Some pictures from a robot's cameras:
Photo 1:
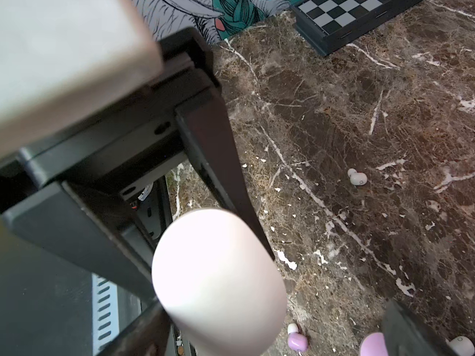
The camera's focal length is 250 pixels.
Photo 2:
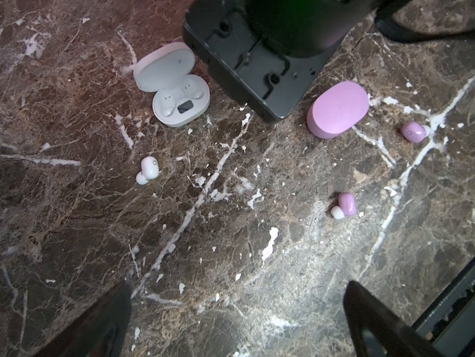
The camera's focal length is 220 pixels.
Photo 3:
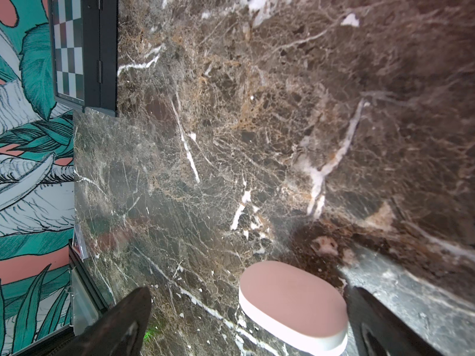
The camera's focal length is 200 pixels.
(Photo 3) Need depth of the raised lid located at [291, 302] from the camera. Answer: The depth is 3.9 inches.
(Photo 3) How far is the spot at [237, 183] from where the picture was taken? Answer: It's 6.6 inches away.
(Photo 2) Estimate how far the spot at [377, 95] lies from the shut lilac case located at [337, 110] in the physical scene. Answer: The distance is about 2.7 inches.
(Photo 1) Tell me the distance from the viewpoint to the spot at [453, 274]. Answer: Approximately 9.2 inches.
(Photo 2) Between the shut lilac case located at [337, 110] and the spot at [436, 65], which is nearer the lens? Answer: The shut lilac case located at [337, 110], I think.
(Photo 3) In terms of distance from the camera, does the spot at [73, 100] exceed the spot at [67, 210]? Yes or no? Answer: no
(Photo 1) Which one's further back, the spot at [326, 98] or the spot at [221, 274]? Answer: That's the spot at [326, 98].
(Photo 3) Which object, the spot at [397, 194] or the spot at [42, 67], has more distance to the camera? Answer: It would be the spot at [42, 67].
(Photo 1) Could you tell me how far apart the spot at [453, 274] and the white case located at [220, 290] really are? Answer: Somewhere around 11.3 inches.
